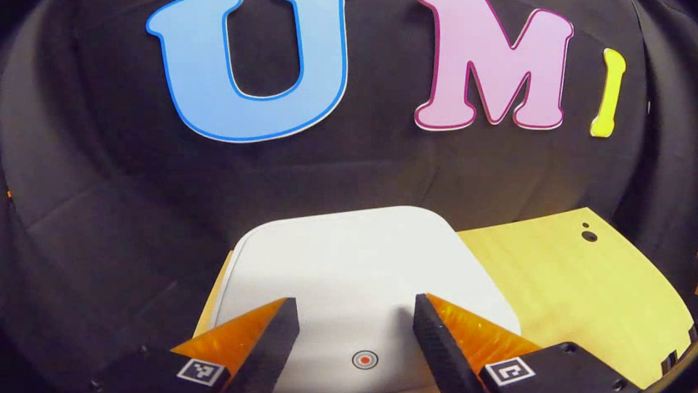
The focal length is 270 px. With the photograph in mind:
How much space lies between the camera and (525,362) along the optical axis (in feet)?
0.197

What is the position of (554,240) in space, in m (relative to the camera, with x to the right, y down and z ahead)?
(0.565, 0.140, 0.567)

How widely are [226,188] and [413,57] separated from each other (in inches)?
16.31

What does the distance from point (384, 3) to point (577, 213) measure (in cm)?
89.0

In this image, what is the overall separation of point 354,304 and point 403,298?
0.035m

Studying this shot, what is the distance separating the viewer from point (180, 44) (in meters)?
0.283

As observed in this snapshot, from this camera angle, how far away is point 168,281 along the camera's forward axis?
560 mm

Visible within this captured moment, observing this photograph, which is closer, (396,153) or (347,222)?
(347,222)

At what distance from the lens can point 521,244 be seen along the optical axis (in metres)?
0.578

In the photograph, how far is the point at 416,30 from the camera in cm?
32.9

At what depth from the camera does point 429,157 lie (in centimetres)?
47.8

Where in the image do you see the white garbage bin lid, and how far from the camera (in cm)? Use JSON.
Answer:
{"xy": [359, 265], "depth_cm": 21.7}

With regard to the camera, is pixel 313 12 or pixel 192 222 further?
pixel 192 222

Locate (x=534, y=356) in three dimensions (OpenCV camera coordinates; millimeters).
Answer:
(66, 66, 61)

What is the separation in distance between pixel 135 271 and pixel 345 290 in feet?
2.078

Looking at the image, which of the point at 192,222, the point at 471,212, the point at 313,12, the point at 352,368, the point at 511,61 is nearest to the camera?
the point at 352,368

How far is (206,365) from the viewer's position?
0.065m

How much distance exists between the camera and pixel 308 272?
0.702ft
